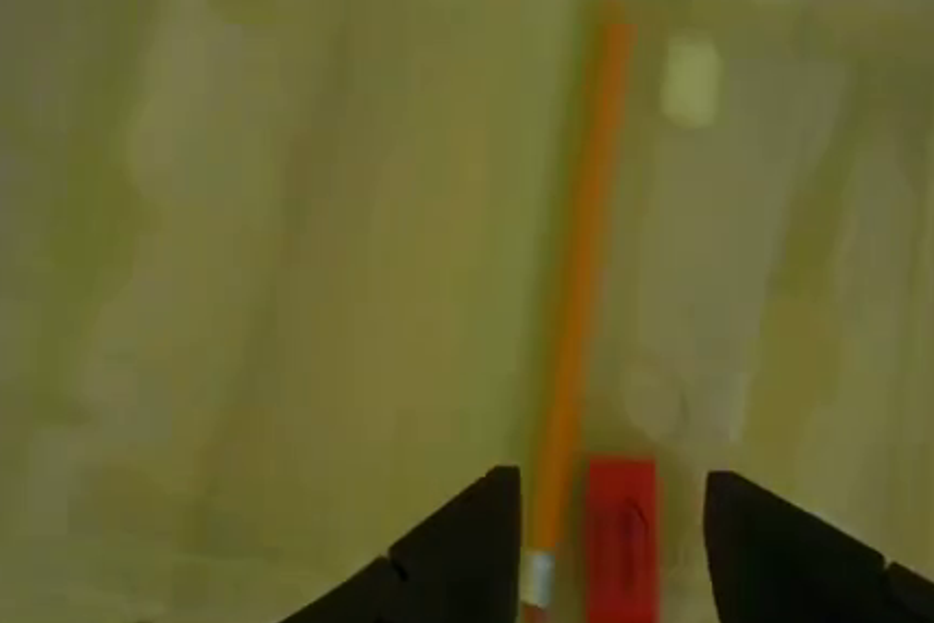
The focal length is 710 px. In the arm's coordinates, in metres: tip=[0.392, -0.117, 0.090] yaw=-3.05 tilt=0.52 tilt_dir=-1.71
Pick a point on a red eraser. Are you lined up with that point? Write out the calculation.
Red eraser: pixel (619, 547)
Spot straight below the gripper: (559, 506)
Offset right in the image ≈ 0.016 m
Offset up in the image ≈ -0.012 m
Image right, in the arm's axes = (cos(yaw), sin(yaw)) = (cos(-3.05), sin(-3.05)) = (-0.996, -0.091)
Image up, in the arm's axes = (-sin(yaw), cos(yaw)) = (0.091, -0.996)
Move = offset right * image right + offset up * image up = 0.016 * (-0.996, -0.091) + (-0.012) * (0.091, -0.996) = (-0.017, 0.010) m
Goal = tip + move = (0.392, -0.117) + (-0.017, 0.010) = (0.375, -0.107) m
Distance to move = sqrt((-0.017)^2 + 0.010^2) = 0.01972 m
Lined up (within 0.02 m)? 0.01972 < 0.02, so yes
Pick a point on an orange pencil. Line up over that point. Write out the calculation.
Orange pencil: pixel (571, 316)
Spot straight below the gripper: (559, 506)
Offset right in the image ≈ 0.004 m
Offset up in the image ≈ 0.054 m
Image right, in the arm's axes = (cos(yaw), sin(yaw)) = (cos(-3.05), sin(-3.05)) = (-0.996, -0.091)
Image up, in the arm's axes = (-sin(yaw), cos(yaw)) = (0.091, -0.996)
Move = offset right * image right + offset up * image up = 0.004 * (-0.996, -0.091) + 0.054 * (0.091, -0.996) = (0.001, -0.054) m
Goal = tip + move = (0.392, -0.117) + (0.001, -0.054) = (0.393, -0.171) m
Distance to move = sqrt(0.001^2 + (-0.054)^2) = 0.054 m
Lined up before moving (within 0.02 m)? 0.054 >= 0.02, so no
